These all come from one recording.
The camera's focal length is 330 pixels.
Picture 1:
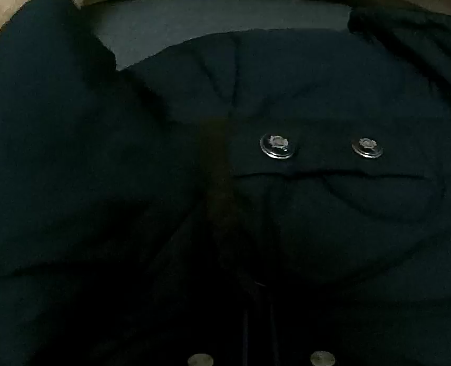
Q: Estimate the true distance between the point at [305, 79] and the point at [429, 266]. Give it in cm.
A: 12.0 centimetres
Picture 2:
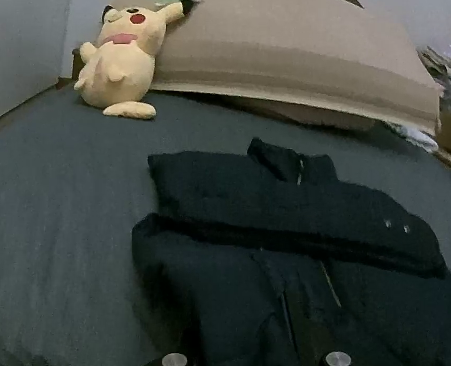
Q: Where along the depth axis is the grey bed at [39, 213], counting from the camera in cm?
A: 37.2 centimetres
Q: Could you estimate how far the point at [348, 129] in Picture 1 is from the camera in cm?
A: 13.9 centimetres
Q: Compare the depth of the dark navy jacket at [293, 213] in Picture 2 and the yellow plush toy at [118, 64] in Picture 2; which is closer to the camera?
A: the dark navy jacket
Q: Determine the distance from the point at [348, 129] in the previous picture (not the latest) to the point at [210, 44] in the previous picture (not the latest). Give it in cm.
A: 10.8 centimetres
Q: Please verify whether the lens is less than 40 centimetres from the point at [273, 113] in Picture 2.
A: no
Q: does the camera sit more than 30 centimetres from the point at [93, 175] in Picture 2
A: yes
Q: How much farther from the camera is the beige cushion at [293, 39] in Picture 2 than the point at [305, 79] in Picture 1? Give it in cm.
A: 66.7 centimetres
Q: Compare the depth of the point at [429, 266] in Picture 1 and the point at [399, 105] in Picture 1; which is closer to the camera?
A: the point at [429, 266] in Picture 1
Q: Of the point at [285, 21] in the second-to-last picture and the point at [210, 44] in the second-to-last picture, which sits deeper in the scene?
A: the point at [285, 21] in the second-to-last picture
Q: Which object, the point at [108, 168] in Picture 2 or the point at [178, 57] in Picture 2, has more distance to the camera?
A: the point at [178, 57] in Picture 2
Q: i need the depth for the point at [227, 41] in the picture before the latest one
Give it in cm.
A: 19.8 centimetres
